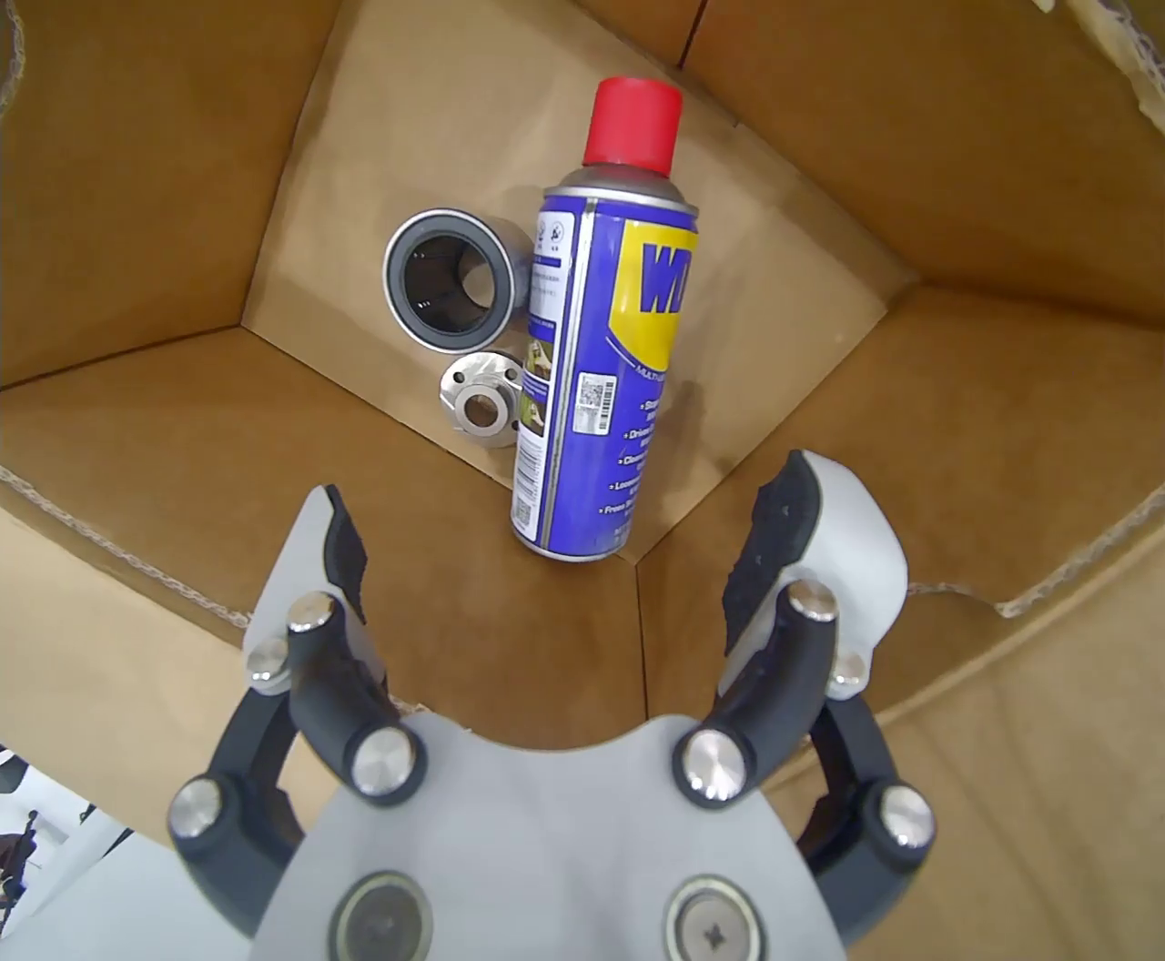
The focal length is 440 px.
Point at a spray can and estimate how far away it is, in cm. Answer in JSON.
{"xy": [602, 366], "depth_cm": 17.0}
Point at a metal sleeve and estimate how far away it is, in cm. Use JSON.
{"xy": [448, 278], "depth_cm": 20.3}
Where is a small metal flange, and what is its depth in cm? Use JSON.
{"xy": [478, 400], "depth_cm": 23.9}
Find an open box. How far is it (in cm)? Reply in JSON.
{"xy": [136, 435], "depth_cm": 16.1}
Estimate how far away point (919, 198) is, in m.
0.136
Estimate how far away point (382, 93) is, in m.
0.189
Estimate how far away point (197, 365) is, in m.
0.207
